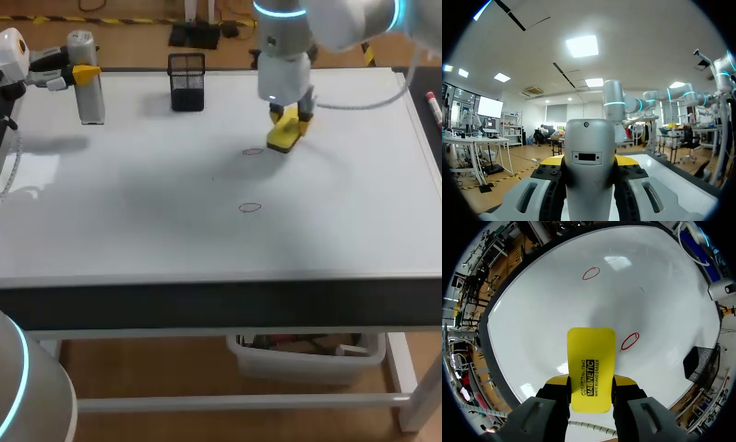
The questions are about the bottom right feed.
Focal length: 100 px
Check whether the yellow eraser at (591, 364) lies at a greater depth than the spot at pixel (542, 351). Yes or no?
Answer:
no
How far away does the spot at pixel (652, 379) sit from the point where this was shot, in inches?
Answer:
around 6.3 inches
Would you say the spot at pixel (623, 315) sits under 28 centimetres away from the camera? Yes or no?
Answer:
yes
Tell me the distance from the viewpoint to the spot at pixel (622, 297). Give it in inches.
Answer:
around 6.5 inches
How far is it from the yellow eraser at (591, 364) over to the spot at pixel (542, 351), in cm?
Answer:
around 13.6 centimetres
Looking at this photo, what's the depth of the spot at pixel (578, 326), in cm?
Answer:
around 17.2 centimetres
